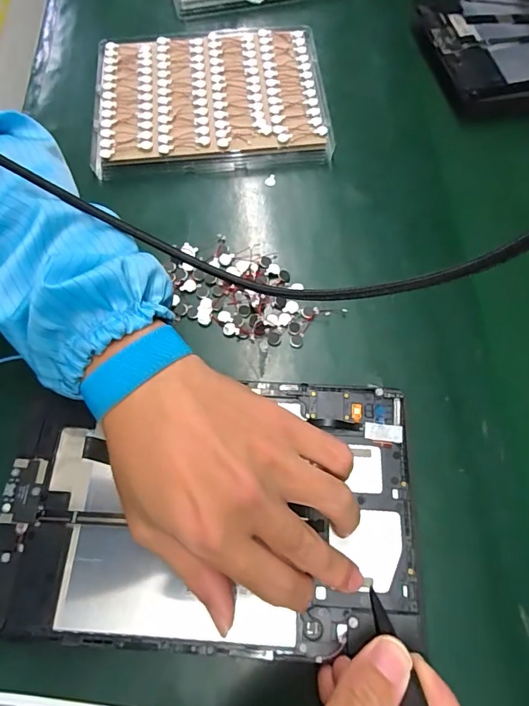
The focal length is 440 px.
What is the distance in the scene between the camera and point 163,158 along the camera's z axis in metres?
0.38

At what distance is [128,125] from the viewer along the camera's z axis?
15.17 inches

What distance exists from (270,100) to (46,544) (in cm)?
39.1

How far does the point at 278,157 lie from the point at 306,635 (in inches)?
14.02

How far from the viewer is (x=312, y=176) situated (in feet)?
1.27

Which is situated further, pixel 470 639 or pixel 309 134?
pixel 309 134

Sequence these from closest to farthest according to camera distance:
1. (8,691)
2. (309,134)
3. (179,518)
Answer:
(179,518) → (8,691) → (309,134)

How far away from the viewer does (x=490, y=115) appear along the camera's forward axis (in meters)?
0.42

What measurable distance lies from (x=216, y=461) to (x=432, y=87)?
42.4cm

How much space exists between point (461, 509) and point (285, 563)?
0.14 m

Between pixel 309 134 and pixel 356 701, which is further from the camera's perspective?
pixel 309 134

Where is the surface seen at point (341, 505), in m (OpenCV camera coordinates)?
(0.037, 0.071, 0.213)

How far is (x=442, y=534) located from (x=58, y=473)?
0.24m

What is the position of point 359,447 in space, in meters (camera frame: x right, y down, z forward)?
(0.058, 0.057, 0.276)

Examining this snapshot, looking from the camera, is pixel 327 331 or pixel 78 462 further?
pixel 327 331

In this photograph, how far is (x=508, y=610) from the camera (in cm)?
26.8

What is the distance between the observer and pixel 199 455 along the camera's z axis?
0.19 meters

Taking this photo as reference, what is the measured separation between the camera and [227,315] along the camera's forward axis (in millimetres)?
334

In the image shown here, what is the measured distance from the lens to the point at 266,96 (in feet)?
1.30

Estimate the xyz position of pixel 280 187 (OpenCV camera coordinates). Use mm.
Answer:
(14, -149, 384)

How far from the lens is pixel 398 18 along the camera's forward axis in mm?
457

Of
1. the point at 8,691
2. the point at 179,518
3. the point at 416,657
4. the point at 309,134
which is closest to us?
the point at 179,518

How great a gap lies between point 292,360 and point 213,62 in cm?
30.7
